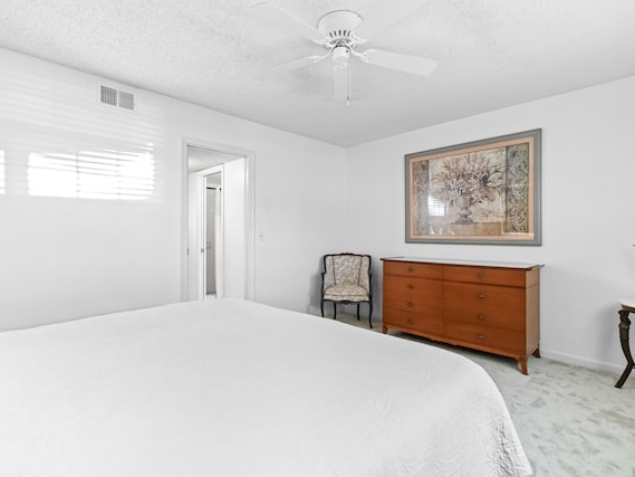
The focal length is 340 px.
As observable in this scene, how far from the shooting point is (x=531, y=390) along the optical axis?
256 cm

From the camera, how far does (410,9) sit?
5.00 ft

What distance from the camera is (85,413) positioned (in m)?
0.94

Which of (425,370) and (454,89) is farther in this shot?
(454,89)

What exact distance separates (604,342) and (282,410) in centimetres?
326

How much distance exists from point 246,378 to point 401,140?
3833 mm

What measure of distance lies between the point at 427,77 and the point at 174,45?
1.92m

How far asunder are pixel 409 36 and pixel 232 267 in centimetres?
311

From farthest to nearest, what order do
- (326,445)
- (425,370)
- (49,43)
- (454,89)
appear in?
(454,89), (49,43), (425,370), (326,445)

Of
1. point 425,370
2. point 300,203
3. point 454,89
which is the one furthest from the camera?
point 300,203

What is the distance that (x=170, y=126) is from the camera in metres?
3.20

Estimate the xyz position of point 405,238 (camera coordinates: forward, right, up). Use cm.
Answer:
(427, 111, 0)

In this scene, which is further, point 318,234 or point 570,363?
point 318,234

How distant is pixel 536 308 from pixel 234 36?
11.0 feet

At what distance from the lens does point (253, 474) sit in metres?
0.71

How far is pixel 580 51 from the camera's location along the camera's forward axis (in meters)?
2.38

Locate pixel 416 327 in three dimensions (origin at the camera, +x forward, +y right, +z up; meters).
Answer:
(3.56, 1.04, -0.93)

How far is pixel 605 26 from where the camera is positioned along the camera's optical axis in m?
2.07

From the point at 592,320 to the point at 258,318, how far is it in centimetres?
295

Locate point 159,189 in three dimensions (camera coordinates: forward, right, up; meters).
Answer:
(3.13, -1.46, 0.45)

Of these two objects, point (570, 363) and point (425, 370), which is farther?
point (570, 363)

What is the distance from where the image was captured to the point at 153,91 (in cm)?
304

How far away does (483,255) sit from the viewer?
3.63 m
